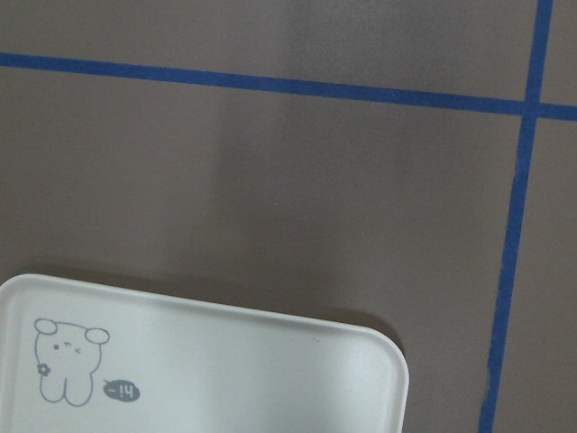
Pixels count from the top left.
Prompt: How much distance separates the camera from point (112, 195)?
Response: Approx. 31.2 cm

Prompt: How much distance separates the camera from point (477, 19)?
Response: Approx. 28.2 cm

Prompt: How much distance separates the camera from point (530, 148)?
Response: Approx. 28.2 cm

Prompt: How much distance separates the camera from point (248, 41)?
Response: Approx. 29.8 cm

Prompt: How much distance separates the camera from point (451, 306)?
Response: Approx. 29.1 cm

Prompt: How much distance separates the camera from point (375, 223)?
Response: Approx. 29.4 cm

